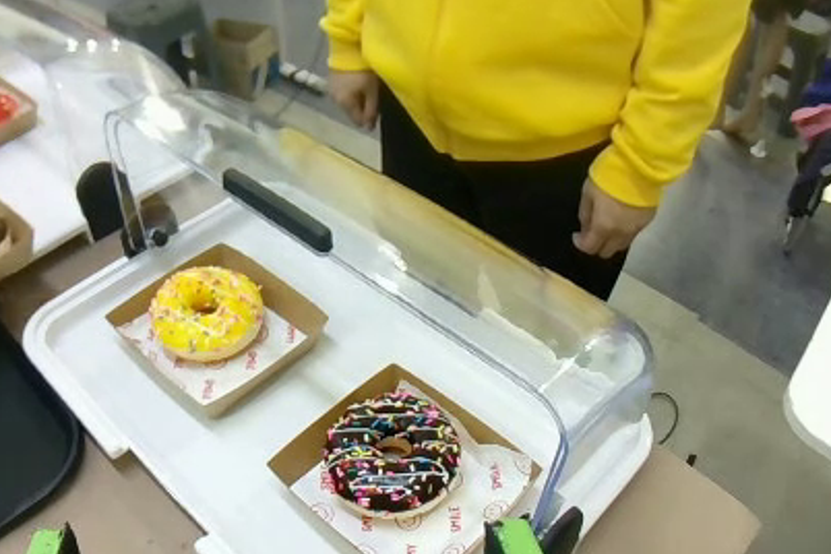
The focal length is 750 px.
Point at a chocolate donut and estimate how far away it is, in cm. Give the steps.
Position in the image: (395, 449)
Edges: (329, 475), (458, 437)
Size in the image = sqrt((458 - 329)^2 + (475 - 437)^2) = 134 px
Actual size: about 9.1 cm
Depth = focal length * actual size / size in the image = 750 * 9.1 / 134 = 50.9 cm
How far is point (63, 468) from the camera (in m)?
0.531
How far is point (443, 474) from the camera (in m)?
0.484
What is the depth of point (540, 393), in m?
0.357
